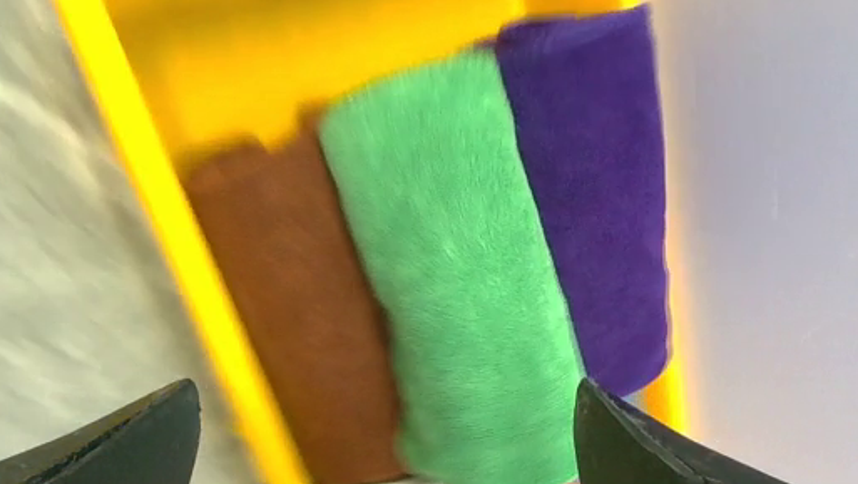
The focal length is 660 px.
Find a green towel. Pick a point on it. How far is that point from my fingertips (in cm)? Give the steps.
Where the fingertips would meet: at (382, 399), depth ~ 14.9 cm
Green towel: at (420, 144), depth ~ 22.0 cm
Ahead = object depth - fingertip depth = 22.0 - 14.9 = 7.1 cm
Right of the fingertips ~ 1.0 cm
Down from the fingertips ~ -7.6 cm
Total distance = sqrt(ahead**2 + right**2 + down**2) = sqrt(7.1**2 + 1.0**2 + (-7.6)**2) = 10.4 cm
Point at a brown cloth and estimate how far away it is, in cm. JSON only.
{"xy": [268, 208], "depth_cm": 23.0}
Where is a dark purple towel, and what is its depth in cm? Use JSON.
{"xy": [581, 79], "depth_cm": 23.8}
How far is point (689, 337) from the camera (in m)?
0.383
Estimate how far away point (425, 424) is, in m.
0.257
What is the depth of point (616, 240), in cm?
26.4
